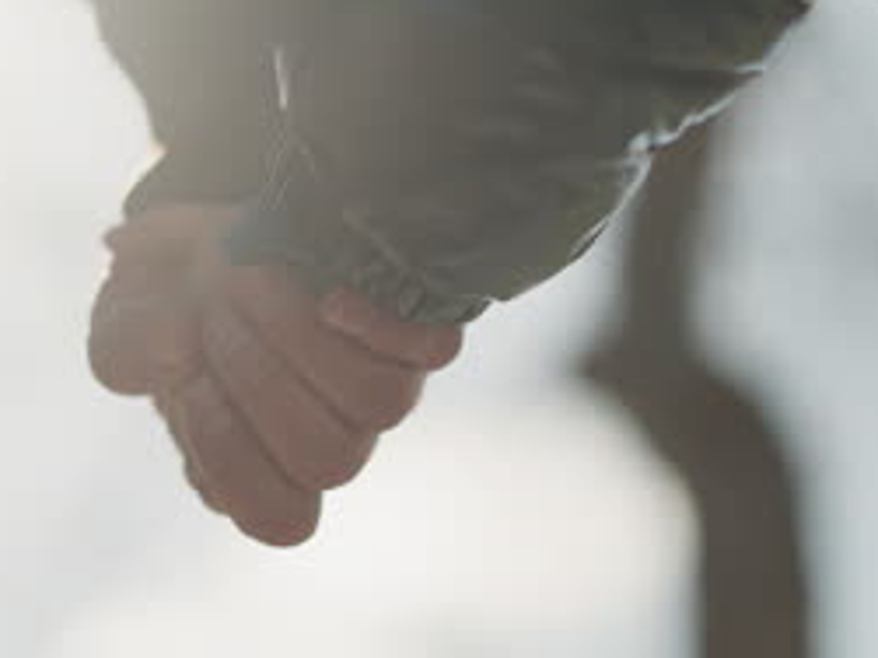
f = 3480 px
distance point column 522, row 110 to the ribbed cuff seen at column 334, row 246 - 14.4 cm
the ribbed cuff seen at column 334, row 246 distance to camera - 119.9 cm
point column 519, row 155 to point column 376, row 47 dist - 5.7 cm
point column 519, row 155 distance from viewpoint - 109.3 cm
